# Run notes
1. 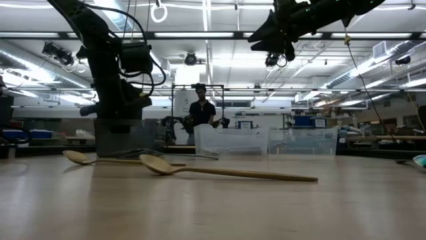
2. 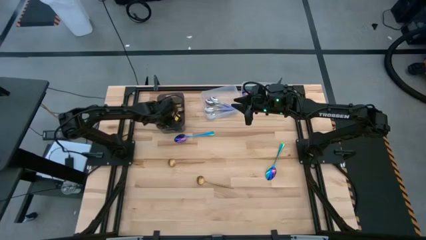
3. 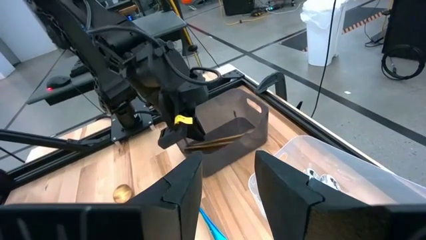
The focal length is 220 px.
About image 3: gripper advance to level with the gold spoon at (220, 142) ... 0.34m.
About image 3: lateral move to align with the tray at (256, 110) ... Right: 0.09m.
